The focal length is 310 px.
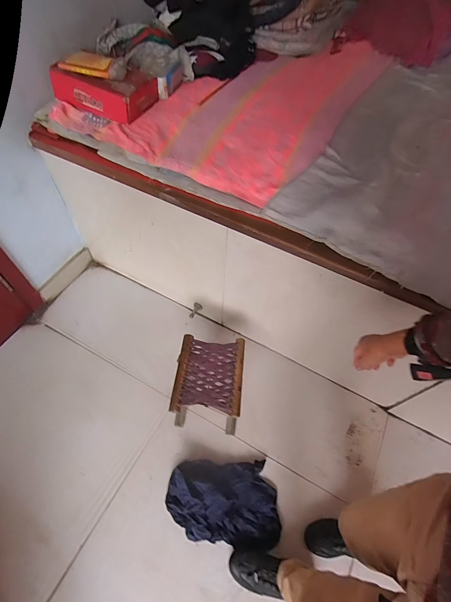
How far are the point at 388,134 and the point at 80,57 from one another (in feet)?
4.08

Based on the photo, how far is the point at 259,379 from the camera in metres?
1.35

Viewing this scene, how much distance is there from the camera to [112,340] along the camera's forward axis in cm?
144.0

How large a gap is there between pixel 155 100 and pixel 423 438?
1.65 meters

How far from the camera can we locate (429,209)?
0.89 meters

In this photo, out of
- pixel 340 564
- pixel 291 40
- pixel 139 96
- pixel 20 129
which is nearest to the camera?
pixel 340 564

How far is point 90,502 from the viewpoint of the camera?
109.9cm

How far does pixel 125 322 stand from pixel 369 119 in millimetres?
1401

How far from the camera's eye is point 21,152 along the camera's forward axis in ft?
4.18

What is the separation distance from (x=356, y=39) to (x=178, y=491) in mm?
2335

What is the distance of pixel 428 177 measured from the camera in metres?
1.00

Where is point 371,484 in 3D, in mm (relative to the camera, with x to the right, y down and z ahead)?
(526, 660, 1127)

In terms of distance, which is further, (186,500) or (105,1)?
(105,1)

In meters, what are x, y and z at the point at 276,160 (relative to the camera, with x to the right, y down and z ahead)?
(0.165, -0.458, 1.016)

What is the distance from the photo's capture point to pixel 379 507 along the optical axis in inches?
23.77

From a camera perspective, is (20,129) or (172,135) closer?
(172,135)

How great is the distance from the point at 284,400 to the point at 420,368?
846mm

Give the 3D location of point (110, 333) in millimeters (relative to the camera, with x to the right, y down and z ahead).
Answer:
(-537, 152, 1458)

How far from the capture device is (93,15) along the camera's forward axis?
128.1 centimetres

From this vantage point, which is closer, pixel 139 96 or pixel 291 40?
pixel 139 96

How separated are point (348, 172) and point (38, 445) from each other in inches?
58.73

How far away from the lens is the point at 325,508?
1.08 m

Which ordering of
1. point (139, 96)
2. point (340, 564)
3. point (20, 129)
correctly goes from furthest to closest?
point (20, 129) > point (139, 96) > point (340, 564)
